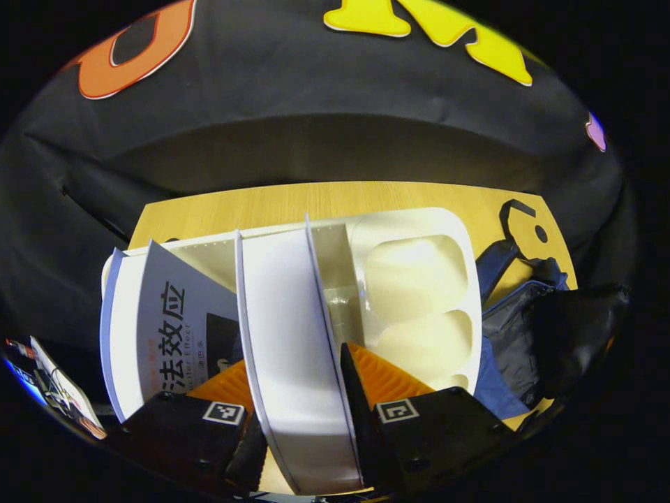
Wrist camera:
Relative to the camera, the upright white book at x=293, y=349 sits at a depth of 86 mm.
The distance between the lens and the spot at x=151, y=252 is 81 mm.
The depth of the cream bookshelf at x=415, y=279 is 168 mm.
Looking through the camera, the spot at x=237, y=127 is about 264 mm away.
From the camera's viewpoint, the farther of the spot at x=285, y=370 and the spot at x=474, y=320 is the spot at x=474, y=320.
